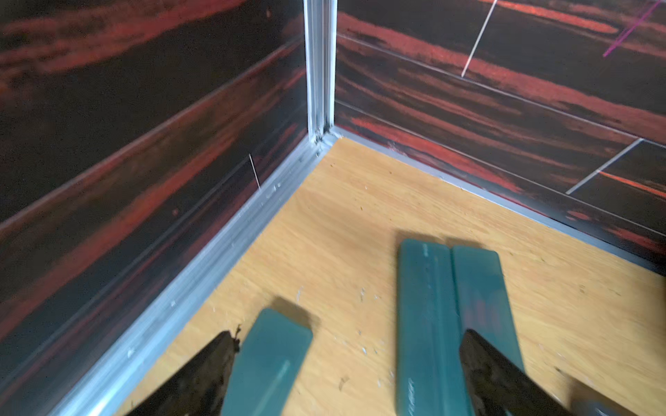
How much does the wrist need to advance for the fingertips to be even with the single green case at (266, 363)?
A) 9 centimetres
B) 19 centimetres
A
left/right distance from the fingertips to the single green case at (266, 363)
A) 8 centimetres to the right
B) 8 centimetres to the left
B
